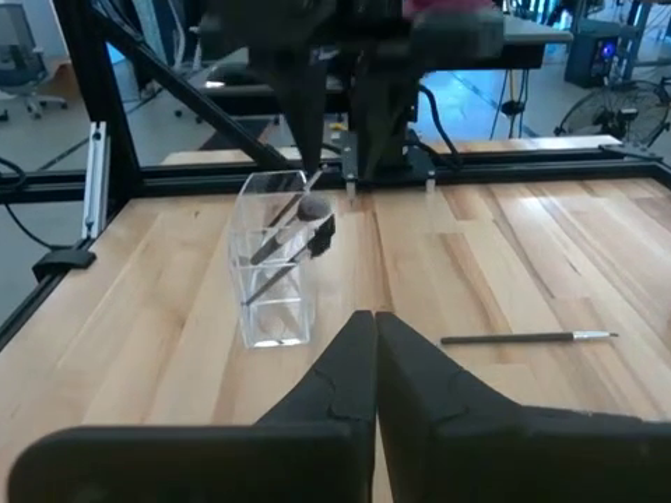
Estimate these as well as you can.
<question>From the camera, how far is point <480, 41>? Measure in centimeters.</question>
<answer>22.4 centimeters.</answer>
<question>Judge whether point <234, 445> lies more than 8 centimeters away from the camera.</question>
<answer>Nope.</answer>
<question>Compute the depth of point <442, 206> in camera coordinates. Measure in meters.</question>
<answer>0.585 meters.</answer>
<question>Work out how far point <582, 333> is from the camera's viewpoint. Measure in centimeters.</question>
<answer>37.6 centimeters.</answer>
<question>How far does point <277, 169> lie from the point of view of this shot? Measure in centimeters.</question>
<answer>62.9 centimeters.</answer>
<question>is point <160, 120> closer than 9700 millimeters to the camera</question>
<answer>Yep.</answer>
